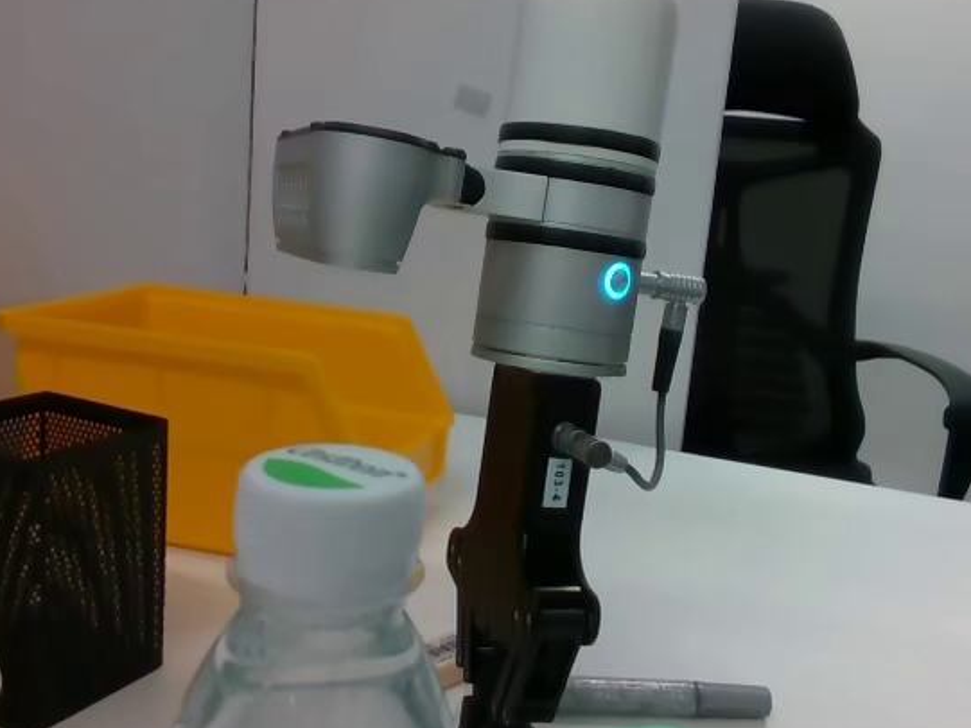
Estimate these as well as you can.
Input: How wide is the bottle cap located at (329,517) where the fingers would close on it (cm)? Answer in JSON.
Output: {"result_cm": 3.2}
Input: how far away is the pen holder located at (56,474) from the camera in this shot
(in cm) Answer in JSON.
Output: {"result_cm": 39.7}
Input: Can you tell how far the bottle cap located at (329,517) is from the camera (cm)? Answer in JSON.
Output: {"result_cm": 17.6}
